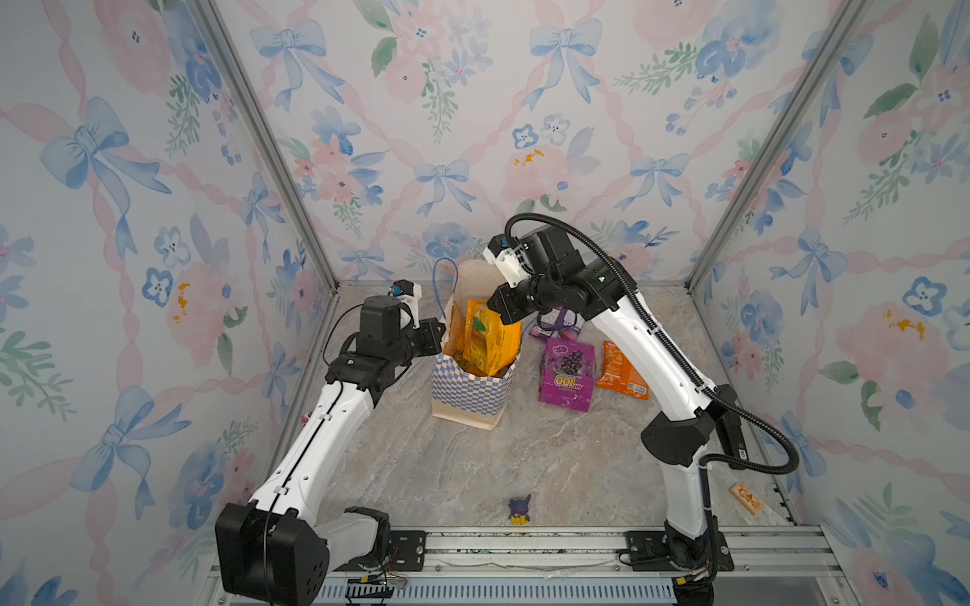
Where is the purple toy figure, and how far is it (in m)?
(519, 509), 0.758 m
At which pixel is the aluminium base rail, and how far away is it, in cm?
(464, 565), 74.1 cm
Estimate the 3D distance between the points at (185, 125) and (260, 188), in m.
0.238
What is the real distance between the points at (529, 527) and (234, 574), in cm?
54.4
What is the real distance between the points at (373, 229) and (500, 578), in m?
0.932
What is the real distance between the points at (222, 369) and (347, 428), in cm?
43.6
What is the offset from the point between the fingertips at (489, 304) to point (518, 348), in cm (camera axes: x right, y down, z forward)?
5.7, 8.7, 0.6
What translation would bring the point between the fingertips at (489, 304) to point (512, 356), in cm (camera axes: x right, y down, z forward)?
4.5, 10.1, 0.1
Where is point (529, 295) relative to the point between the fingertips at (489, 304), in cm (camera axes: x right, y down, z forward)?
6.5, -0.8, -12.3
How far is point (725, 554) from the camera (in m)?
0.749
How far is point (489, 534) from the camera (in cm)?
78.7
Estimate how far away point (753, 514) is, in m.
0.798
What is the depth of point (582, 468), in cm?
86.2
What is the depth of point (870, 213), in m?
0.685
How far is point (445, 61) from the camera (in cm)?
79.6
